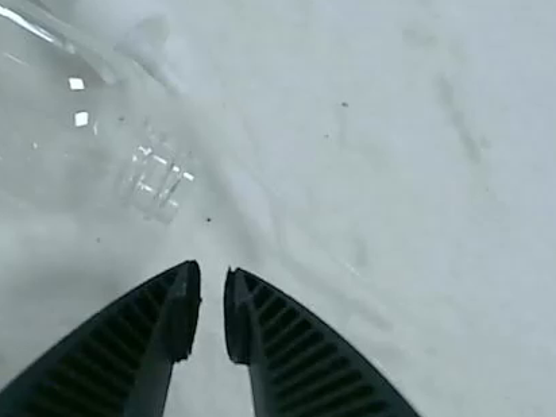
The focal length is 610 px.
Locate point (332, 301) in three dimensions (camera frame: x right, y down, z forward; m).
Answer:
(0.015, 0.026, 0.170)

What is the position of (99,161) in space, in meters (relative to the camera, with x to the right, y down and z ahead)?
(-0.049, -0.013, 0.164)

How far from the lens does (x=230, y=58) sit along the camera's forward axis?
182 millimetres

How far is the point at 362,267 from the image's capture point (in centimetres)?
17.5

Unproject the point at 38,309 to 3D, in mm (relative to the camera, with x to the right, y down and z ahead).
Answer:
(-59, 25, 148)

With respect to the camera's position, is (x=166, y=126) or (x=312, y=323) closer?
(x=312, y=323)

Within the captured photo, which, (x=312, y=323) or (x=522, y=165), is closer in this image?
(x=312, y=323)

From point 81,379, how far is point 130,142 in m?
0.087

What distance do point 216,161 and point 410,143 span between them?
6.1 centimetres

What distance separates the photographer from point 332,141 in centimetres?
18.3

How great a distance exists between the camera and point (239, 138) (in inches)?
6.96

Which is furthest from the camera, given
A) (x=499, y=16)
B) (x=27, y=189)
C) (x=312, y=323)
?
(x=499, y=16)

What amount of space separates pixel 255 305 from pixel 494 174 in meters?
0.105

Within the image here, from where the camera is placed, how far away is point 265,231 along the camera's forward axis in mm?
170

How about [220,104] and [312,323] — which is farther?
[220,104]

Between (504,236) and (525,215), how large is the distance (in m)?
0.011

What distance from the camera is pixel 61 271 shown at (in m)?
0.153

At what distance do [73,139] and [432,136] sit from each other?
4.25 inches

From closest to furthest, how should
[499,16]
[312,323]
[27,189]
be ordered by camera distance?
[312,323]
[27,189]
[499,16]

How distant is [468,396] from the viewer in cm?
17.5

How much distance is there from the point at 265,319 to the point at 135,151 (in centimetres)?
7.1

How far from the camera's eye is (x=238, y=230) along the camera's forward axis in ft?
0.555

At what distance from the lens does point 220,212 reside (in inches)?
6.66
